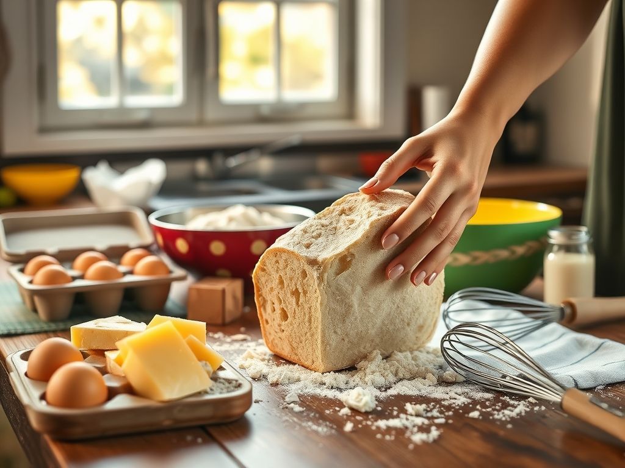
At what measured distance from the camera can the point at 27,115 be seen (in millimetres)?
2742

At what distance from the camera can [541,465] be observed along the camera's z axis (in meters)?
0.75

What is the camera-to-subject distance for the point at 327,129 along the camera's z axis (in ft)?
10.3

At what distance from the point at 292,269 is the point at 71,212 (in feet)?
2.45

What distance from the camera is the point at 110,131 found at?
298 cm

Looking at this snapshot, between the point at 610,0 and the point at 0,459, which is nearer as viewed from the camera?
the point at 610,0

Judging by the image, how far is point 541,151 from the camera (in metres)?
3.56

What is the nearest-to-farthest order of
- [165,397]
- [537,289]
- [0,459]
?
[165,397] → [537,289] → [0,459]

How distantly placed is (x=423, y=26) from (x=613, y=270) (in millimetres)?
2156

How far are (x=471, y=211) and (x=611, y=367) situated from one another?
27 centimetres

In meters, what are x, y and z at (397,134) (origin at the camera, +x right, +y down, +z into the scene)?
(0.35, -0.40, 3.26)

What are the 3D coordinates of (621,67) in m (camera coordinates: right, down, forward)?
(0.54, -0.29, 1.40)

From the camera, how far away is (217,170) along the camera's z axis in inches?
117

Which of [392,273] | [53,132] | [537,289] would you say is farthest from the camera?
[53,132]

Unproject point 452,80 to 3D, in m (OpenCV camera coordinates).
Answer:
(0.60, -0.66, 3.43)

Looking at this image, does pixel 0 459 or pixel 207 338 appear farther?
pixel 0 459

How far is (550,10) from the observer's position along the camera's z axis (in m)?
1.21

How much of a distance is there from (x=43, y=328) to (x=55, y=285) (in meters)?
0.07

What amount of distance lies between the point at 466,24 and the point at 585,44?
0.49m

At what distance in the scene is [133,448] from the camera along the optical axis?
78 cm

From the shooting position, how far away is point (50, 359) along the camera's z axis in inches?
33.3

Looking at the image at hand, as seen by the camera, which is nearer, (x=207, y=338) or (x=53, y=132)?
(x=207, y=338)

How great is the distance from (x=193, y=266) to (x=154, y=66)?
180cm
